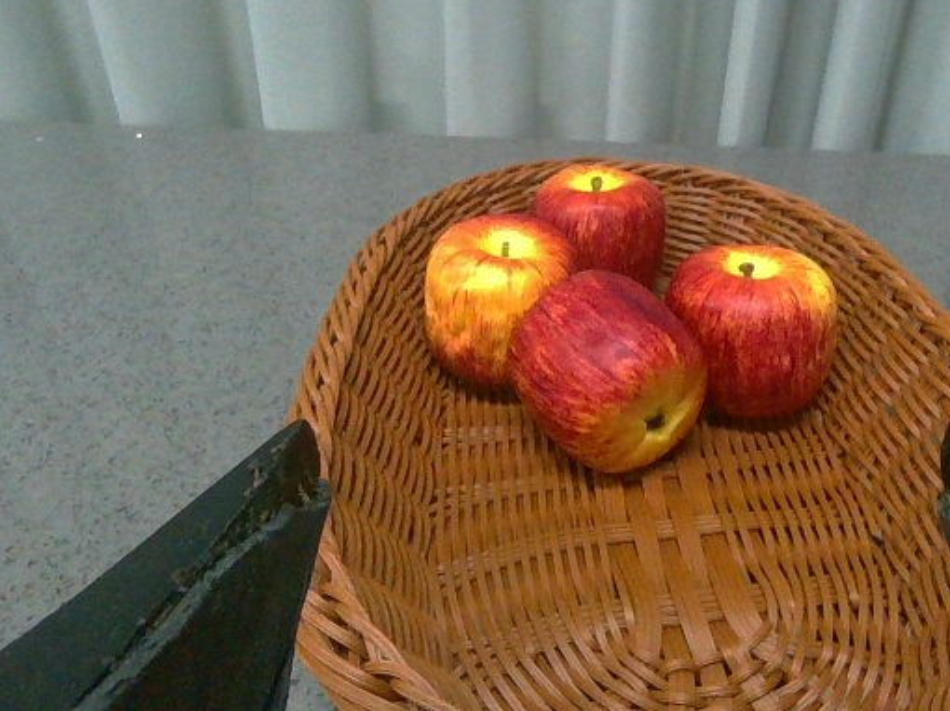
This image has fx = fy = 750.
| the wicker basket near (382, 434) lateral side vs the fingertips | left |
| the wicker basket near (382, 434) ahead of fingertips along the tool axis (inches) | 5 |
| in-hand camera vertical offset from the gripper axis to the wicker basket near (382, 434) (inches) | down by 5 |
